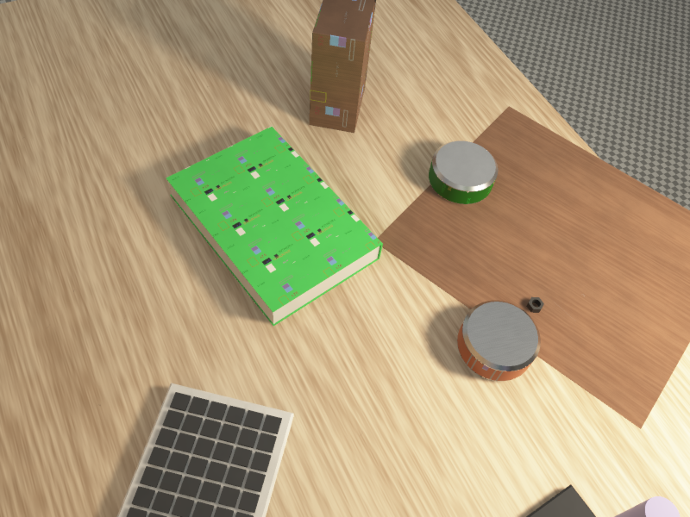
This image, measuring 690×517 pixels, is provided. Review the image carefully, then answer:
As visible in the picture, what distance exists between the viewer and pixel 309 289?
2.351ft

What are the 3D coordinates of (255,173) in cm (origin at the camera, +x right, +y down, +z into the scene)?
(-10.9, -10.4, 79.4)

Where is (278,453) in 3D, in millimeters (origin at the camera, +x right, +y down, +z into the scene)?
(-65, 190, 630)

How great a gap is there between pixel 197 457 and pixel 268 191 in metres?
0.319

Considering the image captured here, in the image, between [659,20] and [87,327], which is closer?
[87,327]

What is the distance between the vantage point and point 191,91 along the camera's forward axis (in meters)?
0.909

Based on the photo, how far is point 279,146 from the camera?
2.695 feet

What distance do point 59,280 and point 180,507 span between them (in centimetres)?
29.9

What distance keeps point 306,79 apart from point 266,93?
2.57 inches

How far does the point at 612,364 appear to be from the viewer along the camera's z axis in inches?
28.50

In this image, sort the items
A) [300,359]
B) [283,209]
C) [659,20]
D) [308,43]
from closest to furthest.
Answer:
[300,359] < [283,209] < [308,43] < [659,20]

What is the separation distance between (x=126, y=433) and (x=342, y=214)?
1.103ft

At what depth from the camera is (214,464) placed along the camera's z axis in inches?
24.29

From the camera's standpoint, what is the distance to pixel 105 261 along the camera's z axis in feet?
2.459

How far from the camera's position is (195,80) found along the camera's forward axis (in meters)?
0.922

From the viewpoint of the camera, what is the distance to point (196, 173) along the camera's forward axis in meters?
0.787

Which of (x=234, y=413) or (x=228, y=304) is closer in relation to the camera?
(x=234, y=413)
